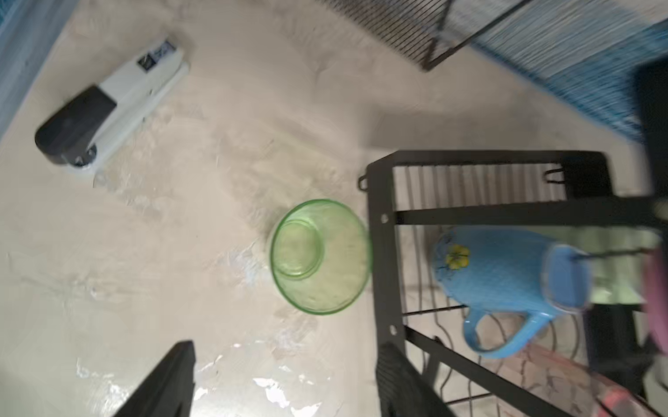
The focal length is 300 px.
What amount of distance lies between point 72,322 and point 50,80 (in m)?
0.222

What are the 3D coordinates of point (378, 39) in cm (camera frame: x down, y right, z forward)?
(-20.7, 5.4, 38.8)

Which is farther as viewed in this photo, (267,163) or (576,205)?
(267,163)

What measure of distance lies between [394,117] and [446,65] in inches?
4.47

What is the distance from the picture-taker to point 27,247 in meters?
0.232

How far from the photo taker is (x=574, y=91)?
0.489 meters

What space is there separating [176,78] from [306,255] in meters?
0.227

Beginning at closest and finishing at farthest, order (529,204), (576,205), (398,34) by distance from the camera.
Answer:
(576,205) < (529,204) < (398,34)

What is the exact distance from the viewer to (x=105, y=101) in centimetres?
22.3

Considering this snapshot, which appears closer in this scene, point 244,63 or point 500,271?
point 500,271

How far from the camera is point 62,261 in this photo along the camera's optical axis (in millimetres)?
242

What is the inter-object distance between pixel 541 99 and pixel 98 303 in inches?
24.12

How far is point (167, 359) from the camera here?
77 mm

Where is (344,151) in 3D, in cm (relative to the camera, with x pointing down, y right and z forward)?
(-6.5, 0.9, 35.7)

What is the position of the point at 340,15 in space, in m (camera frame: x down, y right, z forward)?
(-0.231, 0.006, 0.370)

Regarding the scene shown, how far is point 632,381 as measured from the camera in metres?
0.394

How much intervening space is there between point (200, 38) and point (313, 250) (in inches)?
10.09

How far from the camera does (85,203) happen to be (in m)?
0.252

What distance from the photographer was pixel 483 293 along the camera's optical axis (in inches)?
11.95

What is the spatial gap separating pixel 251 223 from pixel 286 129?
10.9 cm

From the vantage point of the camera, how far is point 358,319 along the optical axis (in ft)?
1.137

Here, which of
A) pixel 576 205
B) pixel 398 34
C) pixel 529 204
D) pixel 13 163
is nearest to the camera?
pixel 576 205

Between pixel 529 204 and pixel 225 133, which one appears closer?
pixel 529 204
